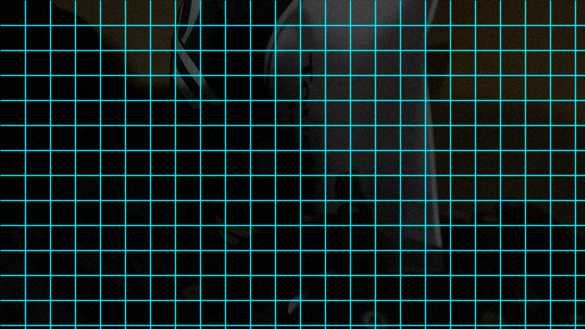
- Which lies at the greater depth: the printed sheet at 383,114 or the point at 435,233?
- The printed sheet at 383,114
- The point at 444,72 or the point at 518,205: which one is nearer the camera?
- The point at 518,205
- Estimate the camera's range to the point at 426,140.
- 4.2 inches
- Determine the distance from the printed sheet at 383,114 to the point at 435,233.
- 1.8 inches
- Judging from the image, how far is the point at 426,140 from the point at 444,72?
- 8.7 inches
